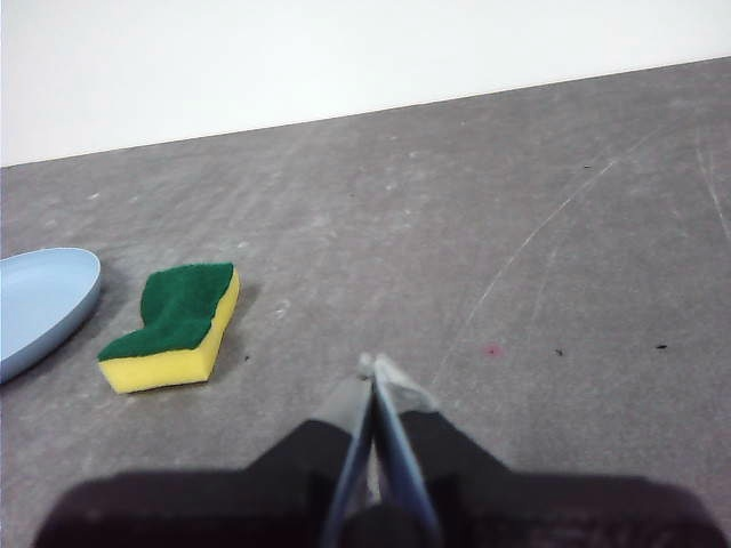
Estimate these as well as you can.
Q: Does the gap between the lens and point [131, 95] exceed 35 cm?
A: Yes.
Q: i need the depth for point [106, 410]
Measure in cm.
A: 32.5 cm.
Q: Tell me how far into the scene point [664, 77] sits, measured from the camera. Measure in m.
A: 0.645 m.
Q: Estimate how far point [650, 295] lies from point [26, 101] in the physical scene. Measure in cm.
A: 94.6 cm.
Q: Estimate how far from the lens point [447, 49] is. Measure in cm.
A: 70.8 cm.
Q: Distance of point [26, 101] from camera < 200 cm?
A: Yes.
